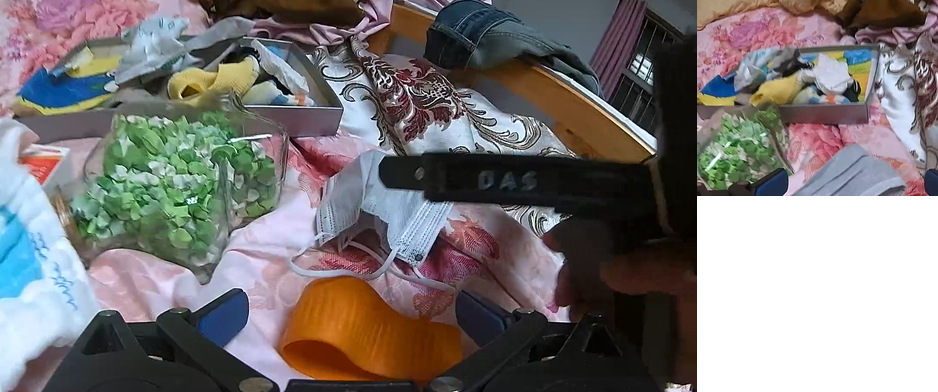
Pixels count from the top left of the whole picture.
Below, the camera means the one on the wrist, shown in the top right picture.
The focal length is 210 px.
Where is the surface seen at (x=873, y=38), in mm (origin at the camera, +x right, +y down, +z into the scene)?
(136, -152, 512)

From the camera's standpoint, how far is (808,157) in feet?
0.81

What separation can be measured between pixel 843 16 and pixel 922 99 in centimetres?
41.5

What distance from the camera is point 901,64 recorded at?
1.140 ft

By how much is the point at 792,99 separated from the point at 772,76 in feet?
0.20

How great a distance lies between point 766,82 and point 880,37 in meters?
0.30

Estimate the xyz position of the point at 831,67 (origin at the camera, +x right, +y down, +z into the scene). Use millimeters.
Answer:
(21, -46, 323)

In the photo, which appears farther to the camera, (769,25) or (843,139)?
(769,25)

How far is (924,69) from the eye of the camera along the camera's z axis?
0.918 ft

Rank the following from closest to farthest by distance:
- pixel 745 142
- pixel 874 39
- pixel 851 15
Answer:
1. pixel 745 142
2. pixel 874 39
3. pixel 851 15

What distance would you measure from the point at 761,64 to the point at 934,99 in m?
0.26

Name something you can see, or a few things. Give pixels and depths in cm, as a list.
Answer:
- grey shallow box (825, 113): 28.3 cm

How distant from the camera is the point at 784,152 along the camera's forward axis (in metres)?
0.24

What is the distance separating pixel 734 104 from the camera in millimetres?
351

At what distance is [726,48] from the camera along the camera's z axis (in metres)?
0.64

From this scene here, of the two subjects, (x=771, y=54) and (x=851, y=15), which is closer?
(x=771, y=54)

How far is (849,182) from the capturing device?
0.526 feet

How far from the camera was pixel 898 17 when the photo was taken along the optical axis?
0.42 meters
